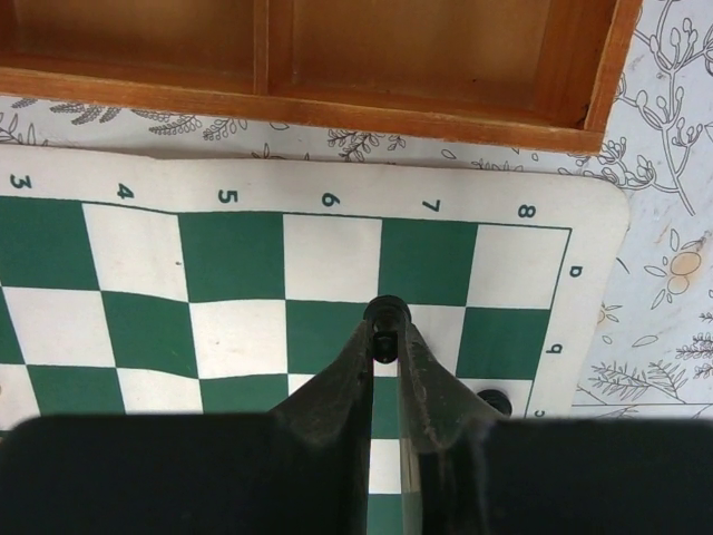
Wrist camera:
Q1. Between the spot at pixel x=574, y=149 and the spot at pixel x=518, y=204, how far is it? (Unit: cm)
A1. 5.6 centimetres

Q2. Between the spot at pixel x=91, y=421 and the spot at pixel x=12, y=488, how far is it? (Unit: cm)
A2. 0.6 centimetres

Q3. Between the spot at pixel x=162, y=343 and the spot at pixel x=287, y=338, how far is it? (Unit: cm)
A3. 5.2 centimetres

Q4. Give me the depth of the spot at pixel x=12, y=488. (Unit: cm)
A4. 3.2 centimetres

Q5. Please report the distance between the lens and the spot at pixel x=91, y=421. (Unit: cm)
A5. 3.5 centimetres

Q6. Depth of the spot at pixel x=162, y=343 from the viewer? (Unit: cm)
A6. 20.6 centimetres

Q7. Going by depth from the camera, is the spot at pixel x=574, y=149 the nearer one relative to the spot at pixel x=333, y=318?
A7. yes

